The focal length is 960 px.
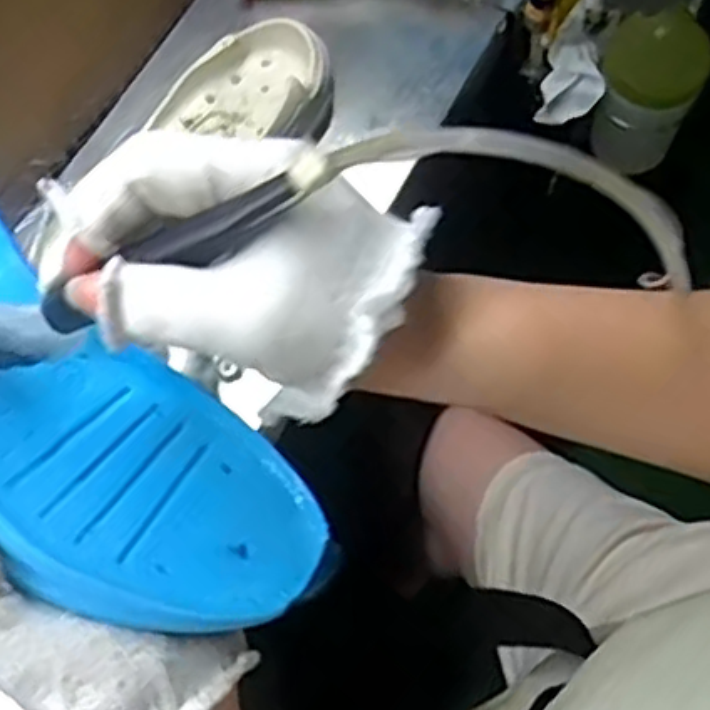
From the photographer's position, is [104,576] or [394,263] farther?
[104,576]

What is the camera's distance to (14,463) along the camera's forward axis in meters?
0.339

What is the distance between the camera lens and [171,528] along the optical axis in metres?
0.355

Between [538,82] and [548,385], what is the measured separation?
486mm

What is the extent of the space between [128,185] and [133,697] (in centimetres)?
16.7

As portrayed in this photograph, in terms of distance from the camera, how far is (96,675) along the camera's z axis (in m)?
0.319

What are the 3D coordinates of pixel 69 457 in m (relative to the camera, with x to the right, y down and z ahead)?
(-0.105, 0.037, 0.354)

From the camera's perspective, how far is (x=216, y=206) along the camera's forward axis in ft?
0.957

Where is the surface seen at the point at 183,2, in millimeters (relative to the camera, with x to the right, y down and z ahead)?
(-125, -257, 685)

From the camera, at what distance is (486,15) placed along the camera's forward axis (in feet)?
2.283

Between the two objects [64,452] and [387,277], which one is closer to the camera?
[387,277]

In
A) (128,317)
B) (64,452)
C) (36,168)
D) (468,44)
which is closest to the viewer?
(128,317)

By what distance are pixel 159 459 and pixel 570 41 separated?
52.0cm

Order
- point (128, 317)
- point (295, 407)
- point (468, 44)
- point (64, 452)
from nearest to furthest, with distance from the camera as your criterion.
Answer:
point (128, 317), point (295, 407), point (64, 452), point (468, 44)

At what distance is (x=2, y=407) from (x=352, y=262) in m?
0.148

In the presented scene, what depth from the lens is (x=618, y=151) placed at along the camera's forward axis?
806 millimetres

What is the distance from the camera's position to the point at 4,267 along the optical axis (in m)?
0.362

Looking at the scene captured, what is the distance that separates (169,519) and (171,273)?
11.0cm

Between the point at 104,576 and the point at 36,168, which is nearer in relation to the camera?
the point at 104,576

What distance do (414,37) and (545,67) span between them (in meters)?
0.113

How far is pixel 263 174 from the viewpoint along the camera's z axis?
0.937 ft

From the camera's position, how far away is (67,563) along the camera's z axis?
0.324 meters

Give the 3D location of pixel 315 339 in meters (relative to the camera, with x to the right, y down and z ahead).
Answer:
(-0.012, -0.005, 0.285)
